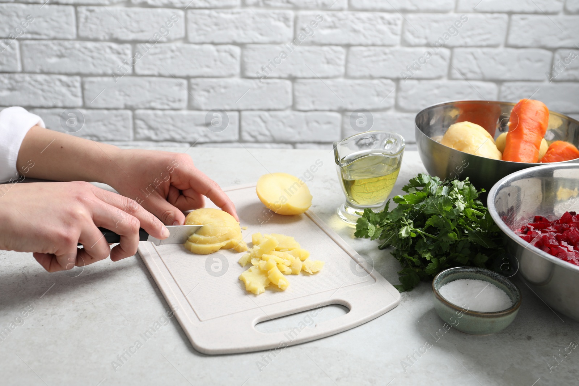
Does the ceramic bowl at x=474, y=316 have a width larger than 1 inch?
yes
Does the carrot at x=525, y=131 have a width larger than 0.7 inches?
yes
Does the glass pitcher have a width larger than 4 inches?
no
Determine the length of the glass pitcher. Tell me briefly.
Taking its longest dimension, the glass pitcher measures about 4.8 inches.
